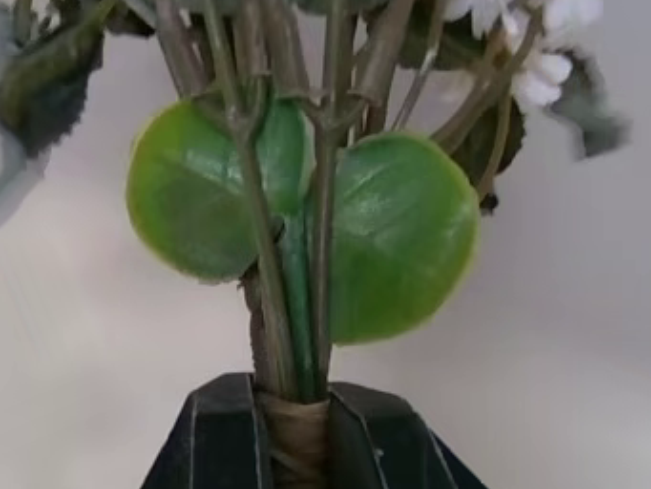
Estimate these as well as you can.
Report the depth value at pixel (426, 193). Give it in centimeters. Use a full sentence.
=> From the lens, pixel (426, 193) is about 9.8 centimeters away.
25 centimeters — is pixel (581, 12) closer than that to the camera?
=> yes
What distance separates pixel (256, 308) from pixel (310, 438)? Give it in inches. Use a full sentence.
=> The estimated distance from pixel (310, 438) to pixel (256, 308) is 0.7 inches.
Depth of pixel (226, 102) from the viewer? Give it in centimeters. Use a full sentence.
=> The distance from the camera to pixel (226, 102) is 9.6 centimeters.
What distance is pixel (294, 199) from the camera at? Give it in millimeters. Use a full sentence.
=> The camera sees pixel (294, 199) at a depth of 95 millimeters.
